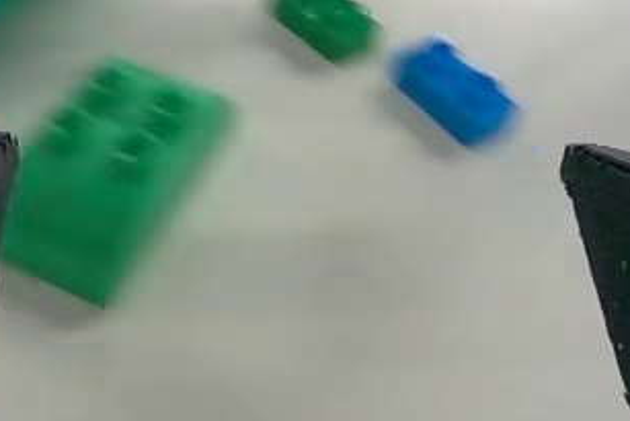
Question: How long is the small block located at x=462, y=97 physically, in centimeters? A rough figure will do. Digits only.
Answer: 3

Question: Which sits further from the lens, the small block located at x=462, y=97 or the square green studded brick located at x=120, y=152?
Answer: small block

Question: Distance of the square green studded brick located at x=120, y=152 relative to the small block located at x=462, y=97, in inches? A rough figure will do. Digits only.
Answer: 4

